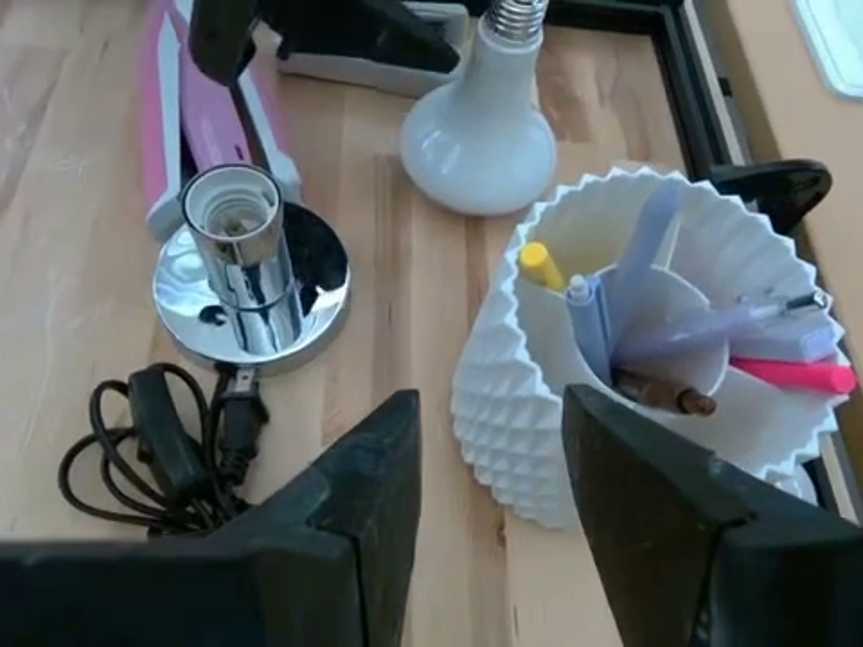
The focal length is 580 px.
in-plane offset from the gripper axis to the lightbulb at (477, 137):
0.012 meters to the right; 0.041 meters up.
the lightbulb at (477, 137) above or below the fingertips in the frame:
Above.
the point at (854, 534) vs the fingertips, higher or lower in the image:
Lower.
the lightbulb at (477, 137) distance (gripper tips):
0.234 meters.
